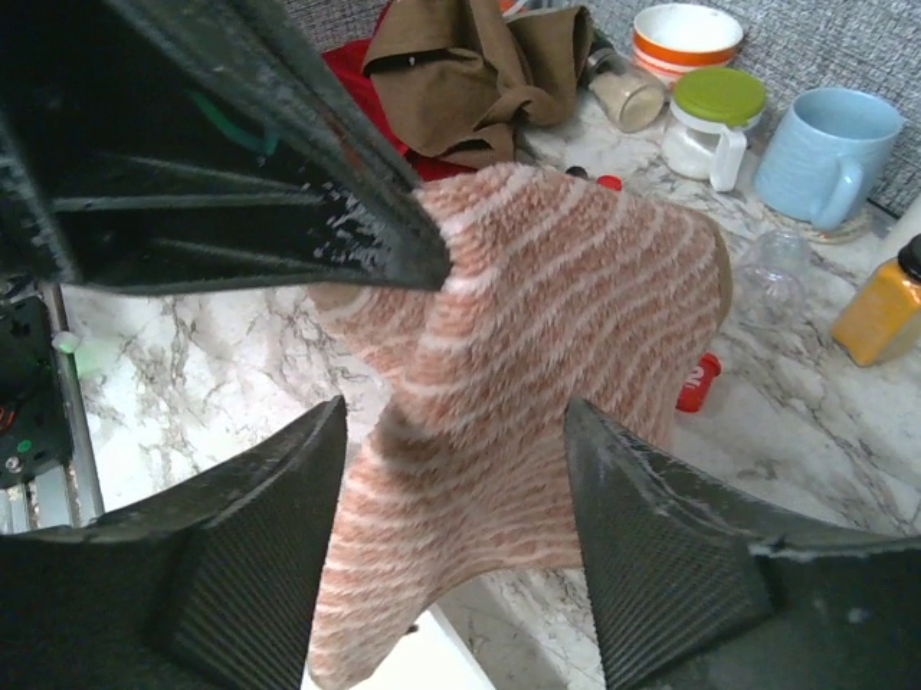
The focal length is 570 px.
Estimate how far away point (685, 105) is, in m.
0.535
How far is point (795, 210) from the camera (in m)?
0.524
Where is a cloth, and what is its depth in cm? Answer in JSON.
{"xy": [458, 75], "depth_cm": 62.1}
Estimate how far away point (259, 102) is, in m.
0.093
